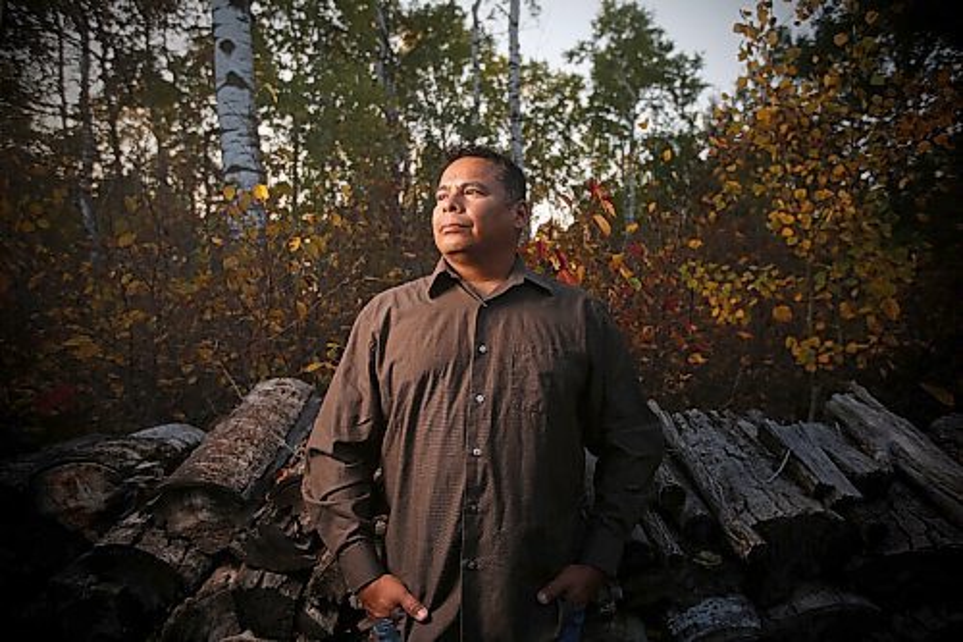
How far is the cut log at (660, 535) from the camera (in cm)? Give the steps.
Endpoints: (646, 511), (683, 560)
Physical size: about 27.5 cm
Size in the image = sqrt((683 - 646)^2 + (560 - 511)^2) = 61 px
Focal length: about 570 px
Distance = focal length * physical size / size in the image = 570 * 27.5 / 61 = 257.0 cm
